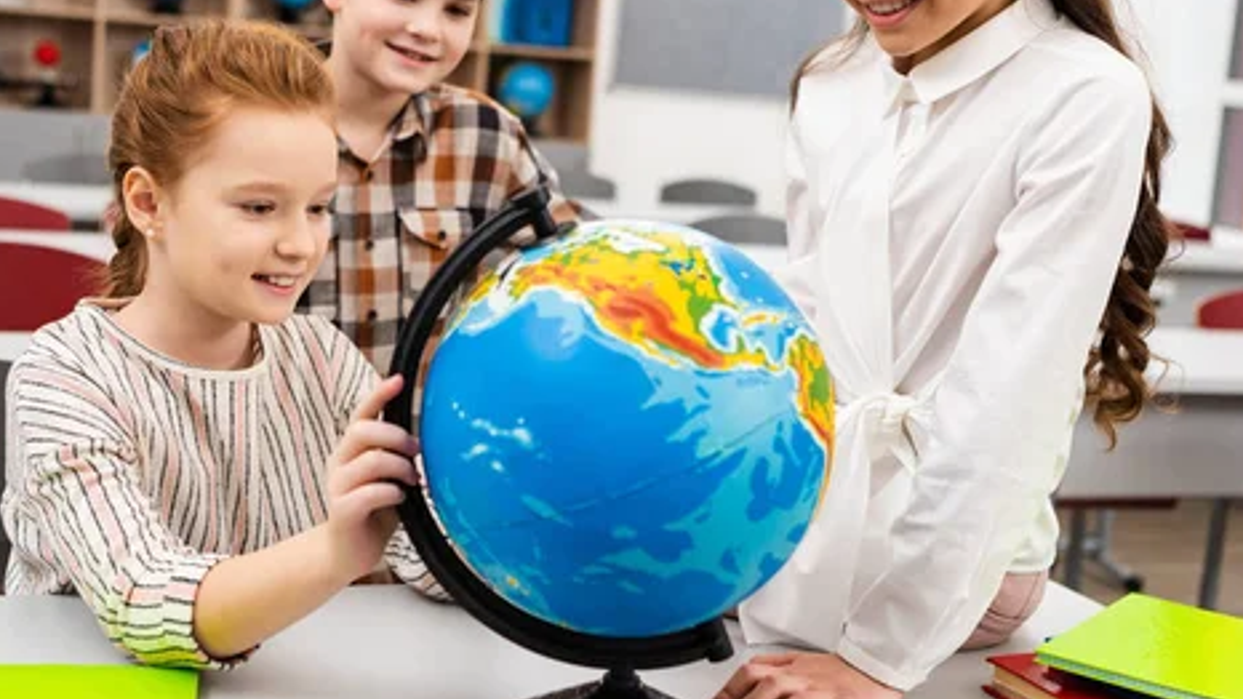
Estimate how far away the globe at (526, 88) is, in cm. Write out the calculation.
Edge pixels: (496, 91), (556, 91)
Real size ≈ 26.3 cm
Size in the image = 556 - 496 = 60 px
Focal length ≈ 1580 px
Depth = focal length × real size / size in the image = 1580 × 26.3 / 60 = 692.6 cm
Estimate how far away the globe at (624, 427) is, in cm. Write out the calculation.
Edge pixels: (418, 427), (834, 427)
Real size ≈ 24.6 cm
Size in the image = 834 - 418 = 416 px
Depth = focal length × real size / size in the image = 1580 × 24.6 / 416 = 93.4 cm
